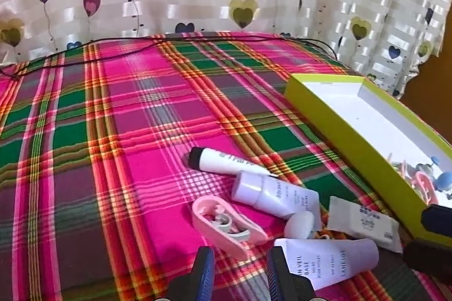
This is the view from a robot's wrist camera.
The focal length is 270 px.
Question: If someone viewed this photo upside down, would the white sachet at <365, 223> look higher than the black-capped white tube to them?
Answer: yes

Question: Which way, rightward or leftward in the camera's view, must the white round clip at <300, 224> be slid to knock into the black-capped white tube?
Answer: leftward

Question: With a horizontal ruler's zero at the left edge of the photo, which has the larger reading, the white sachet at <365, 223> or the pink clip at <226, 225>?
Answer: the white sachet

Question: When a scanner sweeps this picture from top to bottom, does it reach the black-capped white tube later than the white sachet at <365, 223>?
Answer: no

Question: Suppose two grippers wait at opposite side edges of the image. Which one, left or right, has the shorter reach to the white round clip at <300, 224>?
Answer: right

